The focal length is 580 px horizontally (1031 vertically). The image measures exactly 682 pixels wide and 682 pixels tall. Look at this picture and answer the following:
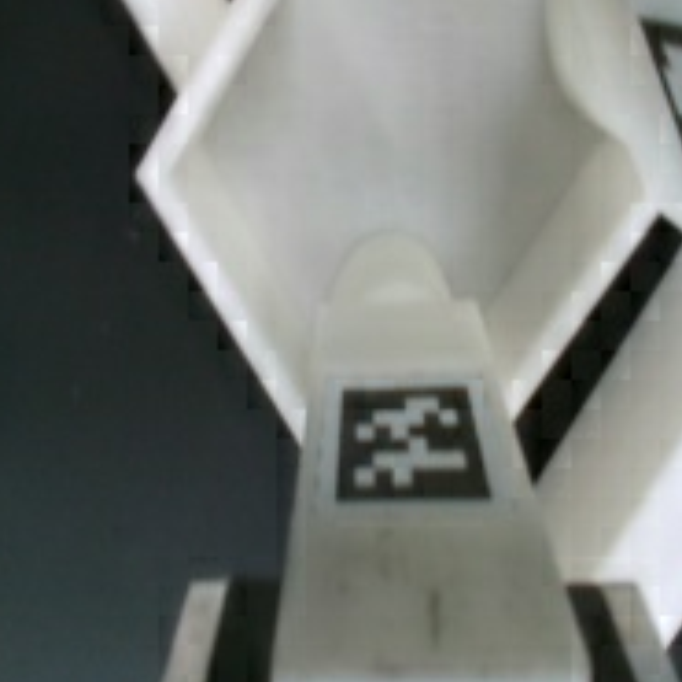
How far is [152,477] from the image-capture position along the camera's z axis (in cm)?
15.0

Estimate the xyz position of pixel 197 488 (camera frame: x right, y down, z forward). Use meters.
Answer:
(-0.036, 0.021, 0.151)

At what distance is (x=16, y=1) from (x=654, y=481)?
0.486ft

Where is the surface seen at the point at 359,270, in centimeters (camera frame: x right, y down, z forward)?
(0.4, -0.9, 13.1)

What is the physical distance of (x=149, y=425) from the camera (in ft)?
0.48

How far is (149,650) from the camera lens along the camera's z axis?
16.0 cm

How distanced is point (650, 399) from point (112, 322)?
125mm

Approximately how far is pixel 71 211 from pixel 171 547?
2.07 inches

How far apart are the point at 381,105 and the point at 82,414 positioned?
0.08m

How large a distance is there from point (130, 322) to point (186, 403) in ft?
0.06

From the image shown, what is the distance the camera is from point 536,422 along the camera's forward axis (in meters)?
0.15

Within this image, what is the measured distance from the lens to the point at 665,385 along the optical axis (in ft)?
0.41

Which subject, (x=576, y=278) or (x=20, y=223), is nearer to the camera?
(x=576, y=278)

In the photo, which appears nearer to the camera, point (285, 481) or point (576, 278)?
point (576, 278)

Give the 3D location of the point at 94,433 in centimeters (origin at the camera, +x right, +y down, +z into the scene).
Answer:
(-6.1, 1.3, 14.8)

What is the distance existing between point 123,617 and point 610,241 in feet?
0.43

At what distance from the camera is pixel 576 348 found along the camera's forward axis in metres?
0.14

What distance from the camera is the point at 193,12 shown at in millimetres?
114

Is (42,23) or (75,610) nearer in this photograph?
(42,23)

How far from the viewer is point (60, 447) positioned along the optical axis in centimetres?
14.9

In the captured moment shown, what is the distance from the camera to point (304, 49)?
12.8cm
